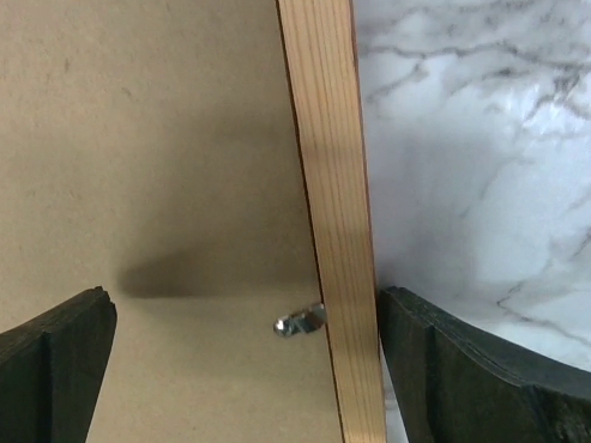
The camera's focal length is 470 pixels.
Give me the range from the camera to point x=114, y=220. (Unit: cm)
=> 15.0
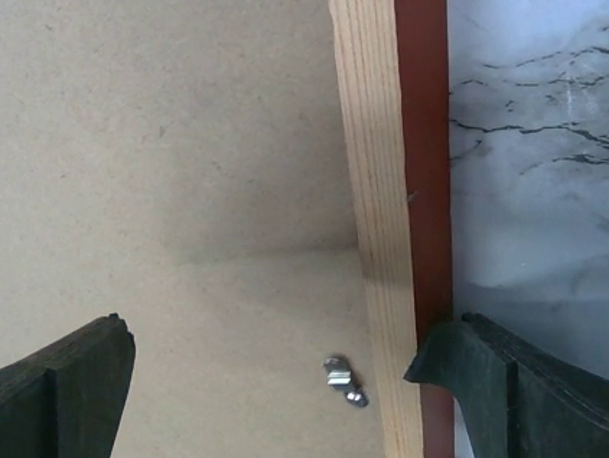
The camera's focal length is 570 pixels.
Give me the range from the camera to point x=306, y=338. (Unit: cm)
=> 18.4
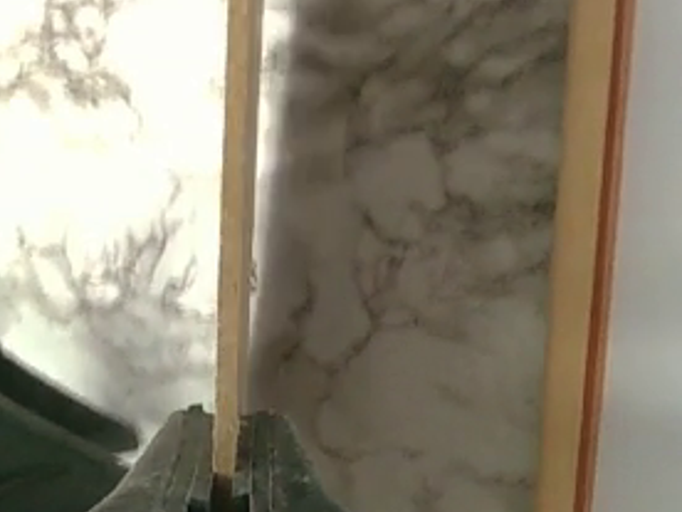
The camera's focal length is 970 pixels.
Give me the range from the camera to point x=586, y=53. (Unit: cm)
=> 31.1
